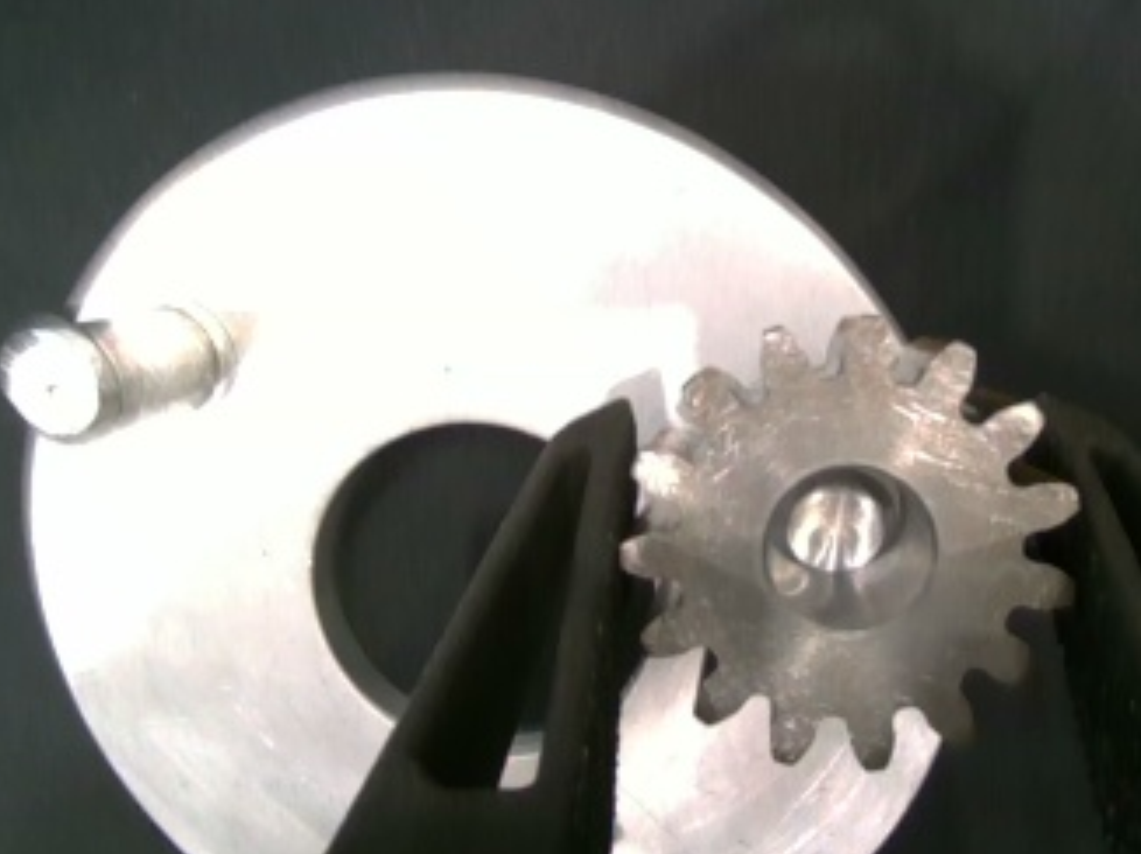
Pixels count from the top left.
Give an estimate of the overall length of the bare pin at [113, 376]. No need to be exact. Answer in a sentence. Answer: The real-world length of the bare pin at [113, 376] comes to approximately 3 cm.
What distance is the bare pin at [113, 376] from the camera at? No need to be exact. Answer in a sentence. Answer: The camera is separated from the bare pin at [113, 376] by 13 cm.
